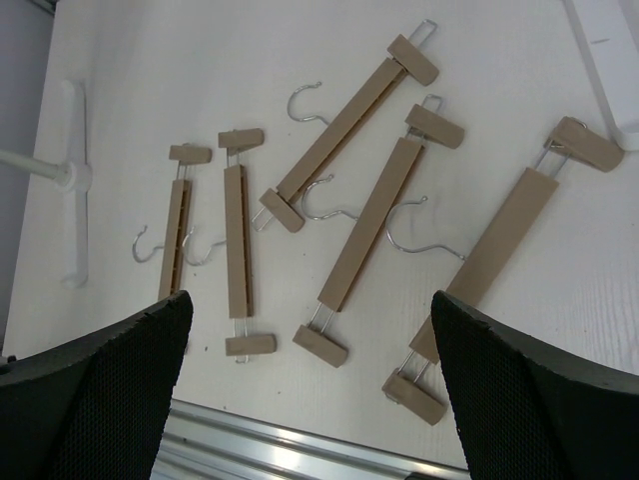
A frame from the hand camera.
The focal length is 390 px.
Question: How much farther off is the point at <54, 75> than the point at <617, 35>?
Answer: around 44.4 centimetres

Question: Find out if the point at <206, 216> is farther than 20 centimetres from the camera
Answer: yes

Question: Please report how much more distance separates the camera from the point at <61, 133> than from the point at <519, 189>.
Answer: around 38.5 centimetres

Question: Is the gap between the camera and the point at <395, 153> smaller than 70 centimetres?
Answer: yes

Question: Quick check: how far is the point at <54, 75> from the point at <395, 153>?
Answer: around 73.9 centimetres

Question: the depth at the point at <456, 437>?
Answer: around 34.3 centimetres

